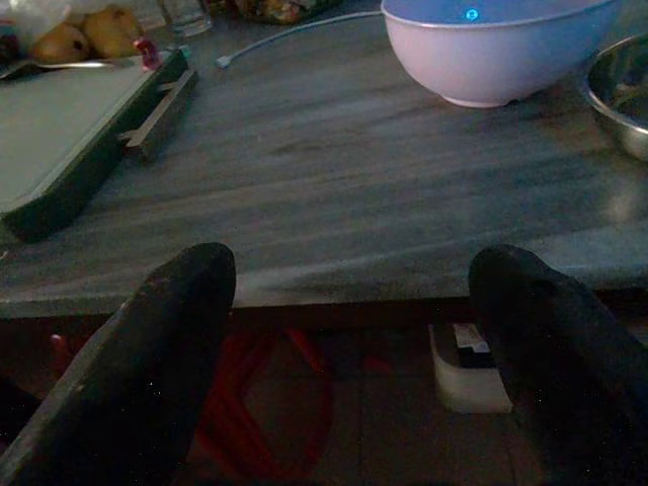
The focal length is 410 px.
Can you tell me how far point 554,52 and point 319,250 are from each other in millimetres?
155

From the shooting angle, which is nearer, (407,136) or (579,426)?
(579,426)

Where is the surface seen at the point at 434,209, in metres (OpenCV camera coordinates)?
(0.050, -0.016, 0.196)

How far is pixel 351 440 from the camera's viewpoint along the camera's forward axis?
81.5cm

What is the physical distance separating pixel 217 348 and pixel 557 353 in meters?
0.06

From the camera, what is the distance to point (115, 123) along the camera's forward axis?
0.976ft

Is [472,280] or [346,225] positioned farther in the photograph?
[346,225]

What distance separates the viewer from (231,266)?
0.324 ft

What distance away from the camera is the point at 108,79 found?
37.0cm

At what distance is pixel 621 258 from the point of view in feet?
0.52

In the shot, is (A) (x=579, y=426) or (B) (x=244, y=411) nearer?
(A) (x=579, y=426)

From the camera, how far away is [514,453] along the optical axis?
75.5cm

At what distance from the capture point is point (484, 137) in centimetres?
22.9

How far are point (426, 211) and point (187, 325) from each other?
0.482ft

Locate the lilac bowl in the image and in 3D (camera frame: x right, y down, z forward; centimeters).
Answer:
[496, 46], at (8.3, -9.8, 20.3)

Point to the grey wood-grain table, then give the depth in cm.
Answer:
[334,193], 21.8 cm

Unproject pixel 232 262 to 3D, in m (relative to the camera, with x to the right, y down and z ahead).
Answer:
(-0.024, 0.005, 0.101)

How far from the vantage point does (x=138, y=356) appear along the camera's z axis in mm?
60

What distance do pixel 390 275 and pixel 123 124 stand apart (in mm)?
244
